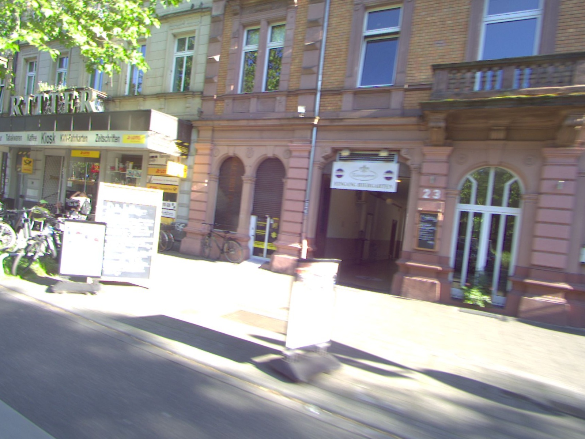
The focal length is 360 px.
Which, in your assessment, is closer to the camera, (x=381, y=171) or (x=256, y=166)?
(x=381, y=171)

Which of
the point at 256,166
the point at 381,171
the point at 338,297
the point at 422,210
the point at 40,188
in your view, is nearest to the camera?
the point at 338,297

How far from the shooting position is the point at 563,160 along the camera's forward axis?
26.0 feet

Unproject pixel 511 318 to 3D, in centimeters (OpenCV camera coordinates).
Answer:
(458, 201, 762)

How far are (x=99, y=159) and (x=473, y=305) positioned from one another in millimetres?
16489

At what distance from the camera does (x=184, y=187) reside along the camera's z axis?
41.2ft

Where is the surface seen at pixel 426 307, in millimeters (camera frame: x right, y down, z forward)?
(2911, 1839, 7857)

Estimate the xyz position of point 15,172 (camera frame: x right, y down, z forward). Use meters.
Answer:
(-13.78, -2.23, 17.68)

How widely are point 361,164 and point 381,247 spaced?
11.2 m

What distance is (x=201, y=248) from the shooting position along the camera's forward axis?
38.9 ft

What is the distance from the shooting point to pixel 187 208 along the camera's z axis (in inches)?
492

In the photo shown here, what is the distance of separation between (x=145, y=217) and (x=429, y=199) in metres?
6.59

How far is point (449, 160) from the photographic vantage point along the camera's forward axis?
8.92m

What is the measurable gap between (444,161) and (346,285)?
3867 millimetres

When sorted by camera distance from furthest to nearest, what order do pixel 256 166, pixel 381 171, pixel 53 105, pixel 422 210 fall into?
pixel 53 105 → pixel 256 166 → pixel 381 171 → pixel 422 210

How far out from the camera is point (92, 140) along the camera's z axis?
1209cm

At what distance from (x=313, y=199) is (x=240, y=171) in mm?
2860

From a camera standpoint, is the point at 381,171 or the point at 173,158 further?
the point at 173,158

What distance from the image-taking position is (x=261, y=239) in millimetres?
11479

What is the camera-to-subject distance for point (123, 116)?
11.4m

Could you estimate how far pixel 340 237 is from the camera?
14.4m

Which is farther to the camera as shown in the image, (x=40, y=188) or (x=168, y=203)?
(x=40, y=188)

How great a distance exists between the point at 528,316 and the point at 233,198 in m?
8.58
